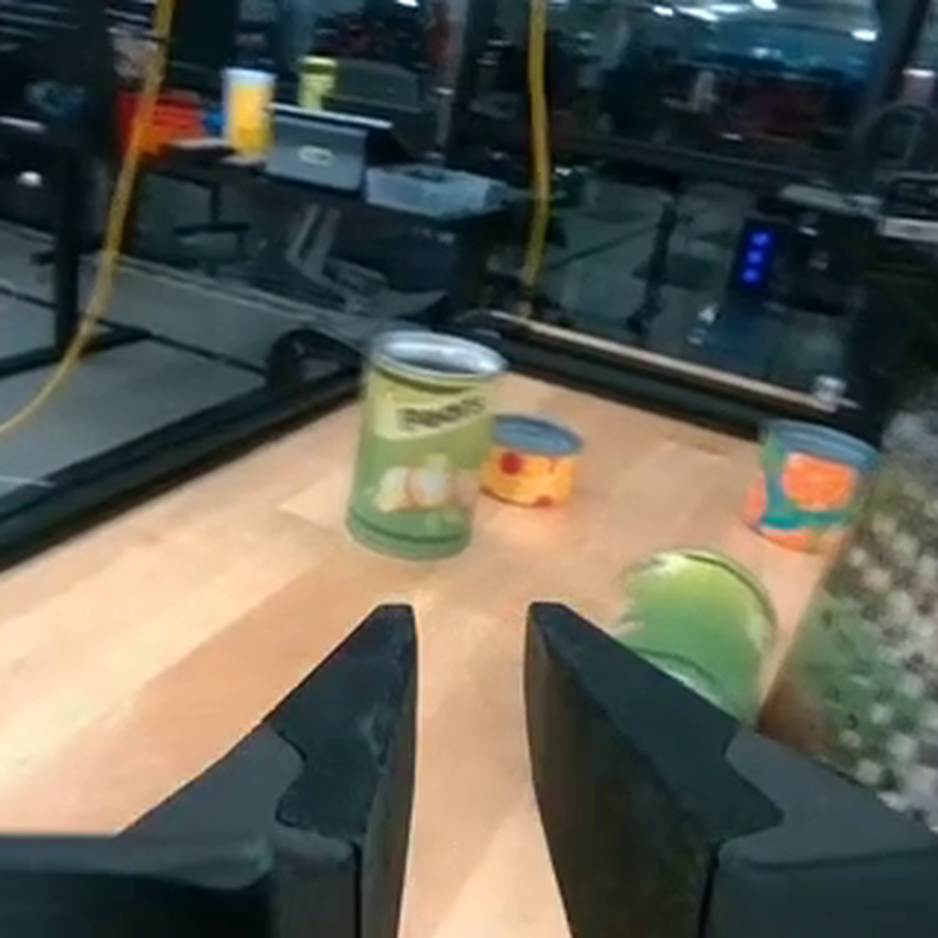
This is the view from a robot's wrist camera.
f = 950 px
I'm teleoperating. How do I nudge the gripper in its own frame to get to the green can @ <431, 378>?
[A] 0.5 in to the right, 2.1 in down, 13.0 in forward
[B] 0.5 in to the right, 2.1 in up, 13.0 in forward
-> [A] 0.5 in to the right, 2.1 in down, 13.0 in forward
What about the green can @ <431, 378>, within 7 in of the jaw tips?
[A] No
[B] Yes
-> [A] No
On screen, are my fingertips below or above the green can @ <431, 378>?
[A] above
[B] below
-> [B] below
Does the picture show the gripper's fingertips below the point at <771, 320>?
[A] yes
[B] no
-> [A] yes
